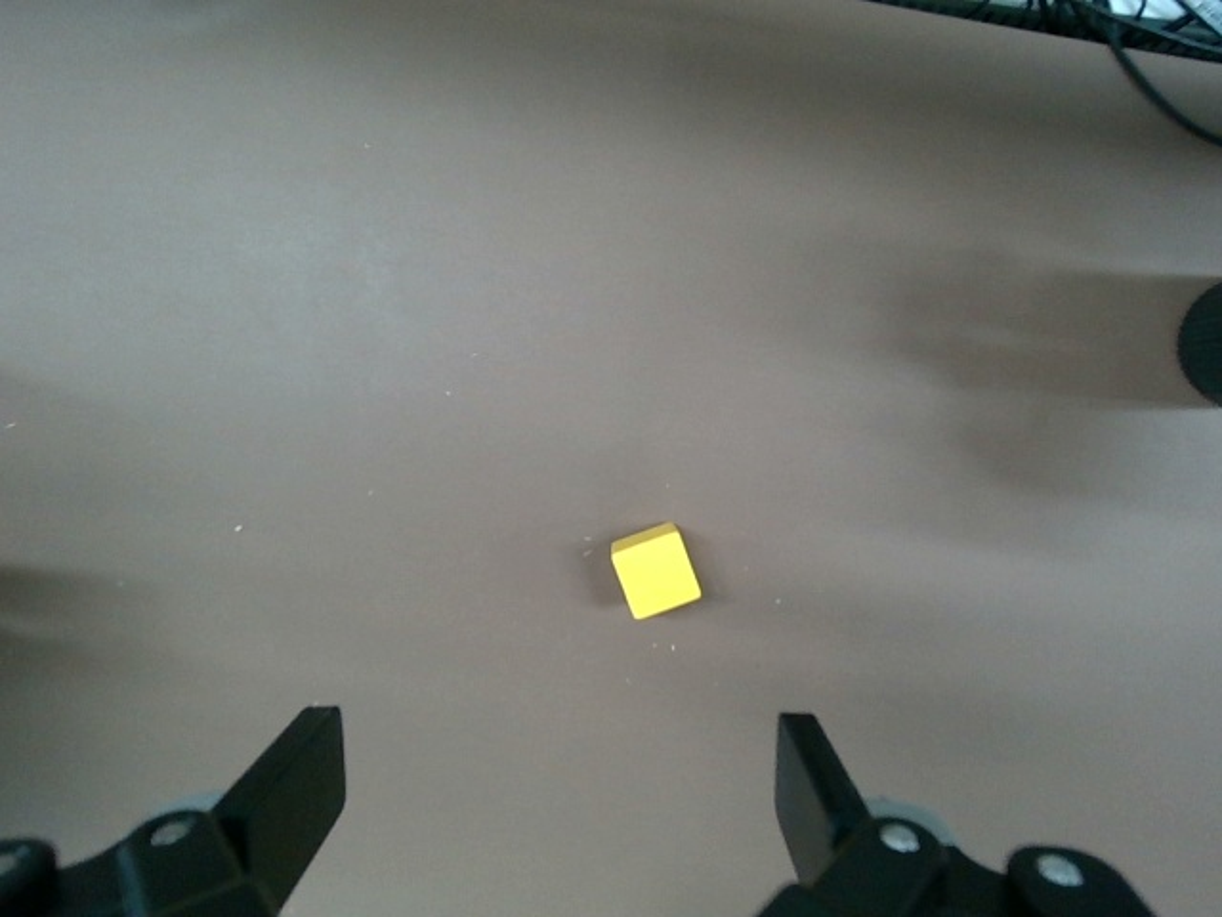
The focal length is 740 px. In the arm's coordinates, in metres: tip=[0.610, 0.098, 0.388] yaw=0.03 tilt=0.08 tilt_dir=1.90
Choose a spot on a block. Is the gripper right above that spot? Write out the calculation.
Block: at (655, 572)
Spot straight below the gripper: (609, 521)
Gap right in the image ≈ 0.032 m
Gap up in the image ≈ -0.030 m
Image right, in the arm's axes = (cos(yaw), sin(yaw)) = (cos(0.03), sin(0.03)) = (1.000, 0.030)
Image up, in the arm's axes = (-sin(yaw), cos(yaw)) = (-0.030, 1.000)
Move = gap right * image right + gap up * image up = 0.032 * (1.000, 0.030) + (-0.030) * (-0.030, 1.000) = (0.033, -0.029) m
New position = tip + move = (0.610, 0.098) + (0.033, -0.029) = (0.643, 0.069) m
Length of the move = sqrt(0.033^2 + (-0.029)^2) = 0.044 m
Lined up (within 0.02 m)? 0.044 >= 0.02, so no
